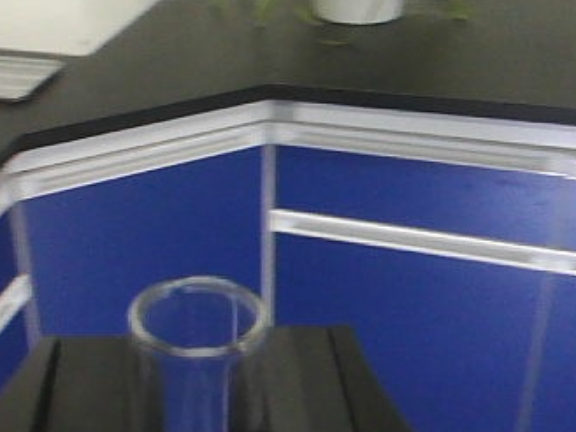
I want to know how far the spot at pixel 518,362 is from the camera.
about 1309 millimeters
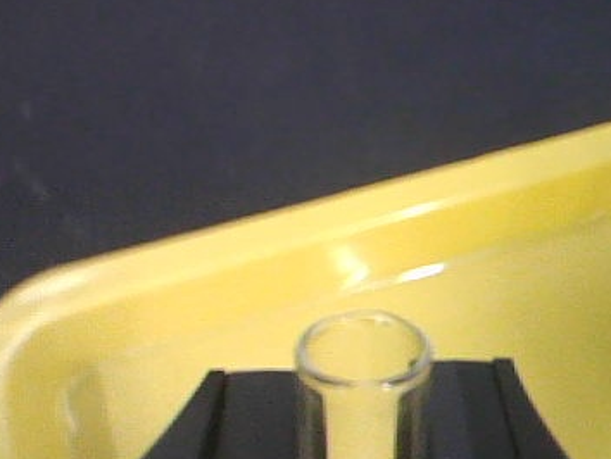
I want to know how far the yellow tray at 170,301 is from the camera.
about 281 millimeters
